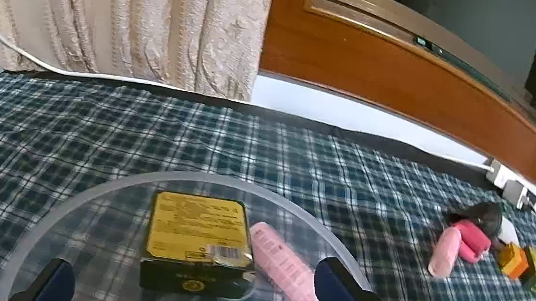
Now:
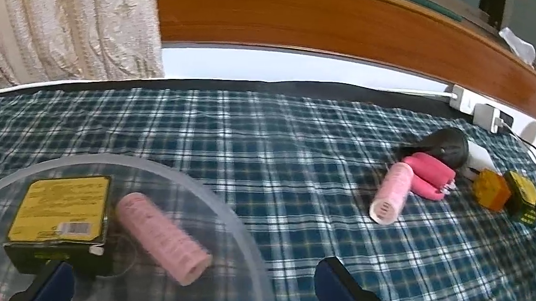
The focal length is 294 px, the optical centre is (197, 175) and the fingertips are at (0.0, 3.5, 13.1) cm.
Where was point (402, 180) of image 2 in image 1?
[454, 243]
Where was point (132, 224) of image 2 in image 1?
[261, 252]
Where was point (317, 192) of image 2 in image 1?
[392, 243]
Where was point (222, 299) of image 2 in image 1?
out of view
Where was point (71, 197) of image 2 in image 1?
[209, 218]
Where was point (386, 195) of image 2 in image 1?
[443, 254]
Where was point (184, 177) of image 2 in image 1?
[306, 214]
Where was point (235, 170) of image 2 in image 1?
[328, 212]
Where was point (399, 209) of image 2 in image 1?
[450, 268]
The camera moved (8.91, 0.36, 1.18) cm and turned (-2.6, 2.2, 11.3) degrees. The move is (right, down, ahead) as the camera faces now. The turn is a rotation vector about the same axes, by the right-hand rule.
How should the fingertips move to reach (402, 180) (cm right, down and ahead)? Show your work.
Same point in image 1: (454, 243)
Lens distortion: too large to triangulate
Estimated depth ≈ 21.3 cm
Right of the camera ≈ 18.0 cm
Down from the camera ≈ 0.5 cm
From the fingertips = (right, down, depth) - fingertips = (18.0, 0.5, 21.3) - (0.0, 3.5, 13.1) = (18.0, -3.0, 8.2) cm
Between the fingers? no
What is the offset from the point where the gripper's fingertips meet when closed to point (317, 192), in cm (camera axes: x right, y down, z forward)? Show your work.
Same point in image 1: (392, 243)
Lens distortion: too large to triangulate
Estimated depth ≈ 23.8 cm
Right of the camera ≈ 10.4 cm
Down from the camera ≈ 1.5 cm
From the fingertips = (right, down, depth) - fingertips = (10.4, 1.5, 23.8) - (0.0, 3.5, 13.1) = (10.4, -2.0, 10.7) cm
Between the fingers? no
